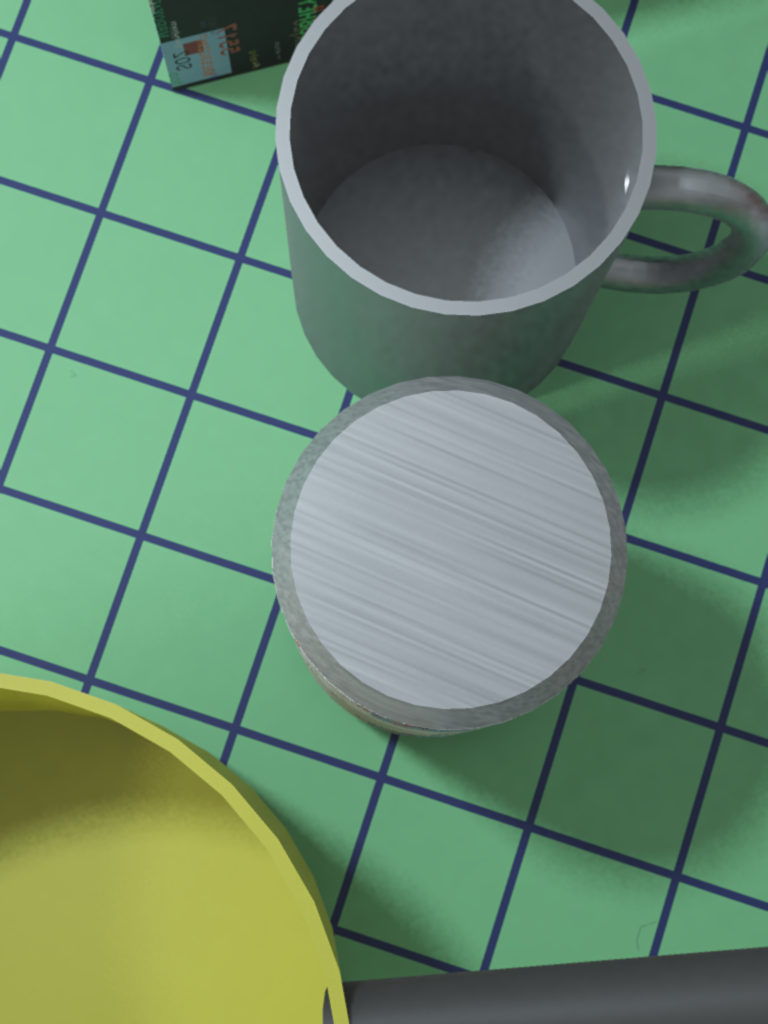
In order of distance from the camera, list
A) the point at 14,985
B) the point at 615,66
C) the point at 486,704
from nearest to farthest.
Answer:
the point at 486,704 → the point at 615,66 → the point at 14,985

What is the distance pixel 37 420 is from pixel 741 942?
0.24 meters

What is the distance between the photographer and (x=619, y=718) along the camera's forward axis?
1.442 ft

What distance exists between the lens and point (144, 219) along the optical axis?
0.46 metres

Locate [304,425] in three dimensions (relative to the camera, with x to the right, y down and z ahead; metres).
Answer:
(-0.022, -0.024, 0.450)

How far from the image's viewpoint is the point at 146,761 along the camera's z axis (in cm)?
43.1

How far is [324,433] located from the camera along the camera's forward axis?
0.34 meters

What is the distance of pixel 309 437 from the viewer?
0.45 meters

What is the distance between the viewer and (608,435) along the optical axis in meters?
0.45

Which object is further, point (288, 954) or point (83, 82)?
point (83, 82)

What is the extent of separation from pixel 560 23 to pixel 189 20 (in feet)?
0.35

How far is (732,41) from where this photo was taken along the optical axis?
47.0cm

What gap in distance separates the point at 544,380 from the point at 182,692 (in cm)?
13.1

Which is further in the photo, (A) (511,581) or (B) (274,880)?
(B) (274,880)

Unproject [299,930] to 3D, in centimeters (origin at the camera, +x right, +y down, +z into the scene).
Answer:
(-2.2, 10.9, 42.5)

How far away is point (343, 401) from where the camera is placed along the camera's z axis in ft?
1.48

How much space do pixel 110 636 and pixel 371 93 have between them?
15.9 centimetres
